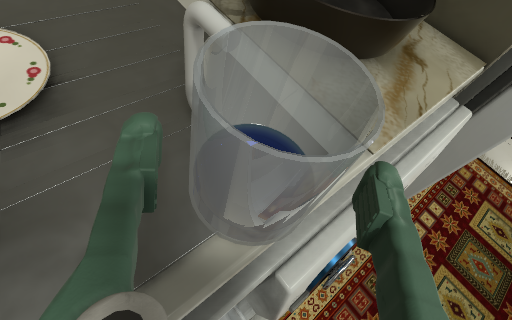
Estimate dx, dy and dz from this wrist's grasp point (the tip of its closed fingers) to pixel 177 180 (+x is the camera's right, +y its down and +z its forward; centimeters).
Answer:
(-6.3, 1.5, 6.1)

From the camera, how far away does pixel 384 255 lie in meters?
0.097

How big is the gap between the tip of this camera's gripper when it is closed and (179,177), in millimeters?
89

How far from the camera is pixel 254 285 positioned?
217 millimetres

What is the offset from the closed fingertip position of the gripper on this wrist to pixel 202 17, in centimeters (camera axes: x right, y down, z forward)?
(-3.2, -7.4, 0.0)

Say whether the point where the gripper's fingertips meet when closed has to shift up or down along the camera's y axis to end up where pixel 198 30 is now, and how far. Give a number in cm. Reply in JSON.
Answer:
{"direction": "up", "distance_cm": 7.6}

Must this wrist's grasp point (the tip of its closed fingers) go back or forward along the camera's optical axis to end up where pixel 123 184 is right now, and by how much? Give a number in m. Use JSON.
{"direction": "back", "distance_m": 0.050}

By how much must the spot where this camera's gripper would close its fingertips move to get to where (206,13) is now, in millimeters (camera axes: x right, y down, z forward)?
(-30, -75, -1)

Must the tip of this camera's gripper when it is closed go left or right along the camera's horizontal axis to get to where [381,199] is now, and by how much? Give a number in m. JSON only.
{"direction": "right", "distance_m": 0.048}

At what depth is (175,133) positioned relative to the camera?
218 mm

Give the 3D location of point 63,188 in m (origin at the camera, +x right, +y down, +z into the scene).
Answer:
(-0.129, 0.019, 0.177)

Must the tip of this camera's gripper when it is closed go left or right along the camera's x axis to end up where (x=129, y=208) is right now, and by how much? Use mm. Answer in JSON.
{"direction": "left", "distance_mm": 42}

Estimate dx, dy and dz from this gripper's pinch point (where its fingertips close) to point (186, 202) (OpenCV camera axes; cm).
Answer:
(-5.4, 3.0, 5.3)

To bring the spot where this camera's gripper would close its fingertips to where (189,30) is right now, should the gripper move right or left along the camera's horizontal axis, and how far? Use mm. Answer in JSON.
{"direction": "left", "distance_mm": 43}

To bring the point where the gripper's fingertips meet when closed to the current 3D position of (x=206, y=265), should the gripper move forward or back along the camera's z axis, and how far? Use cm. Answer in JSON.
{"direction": "forward", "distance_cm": 3.7}

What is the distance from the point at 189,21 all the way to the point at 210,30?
0.021m

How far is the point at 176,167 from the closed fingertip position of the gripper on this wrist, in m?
0.093

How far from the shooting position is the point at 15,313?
0.139m

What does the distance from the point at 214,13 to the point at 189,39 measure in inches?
1.15
